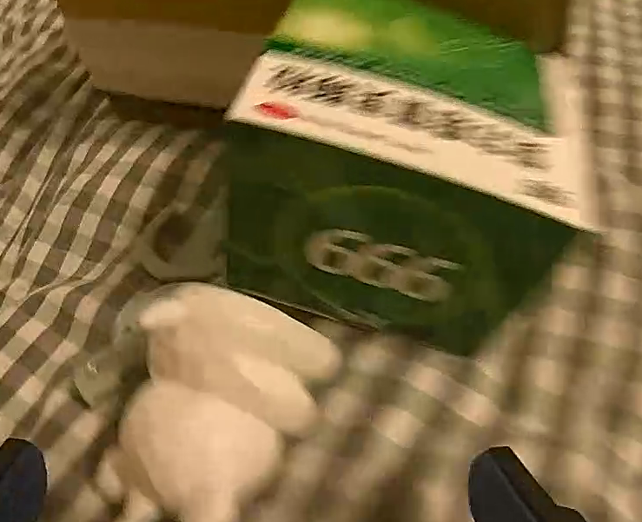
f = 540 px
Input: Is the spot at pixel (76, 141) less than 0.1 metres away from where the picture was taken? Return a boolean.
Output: false
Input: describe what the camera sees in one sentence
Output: A blurry view of a green and white box, a white toy-like object and part of a brown box on a checkered cloth, with two dark gripper tips at the bottom edge.
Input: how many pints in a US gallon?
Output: 8 pints
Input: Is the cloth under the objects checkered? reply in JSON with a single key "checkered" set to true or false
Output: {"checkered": true}
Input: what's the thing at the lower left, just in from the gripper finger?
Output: a white toy-like figure
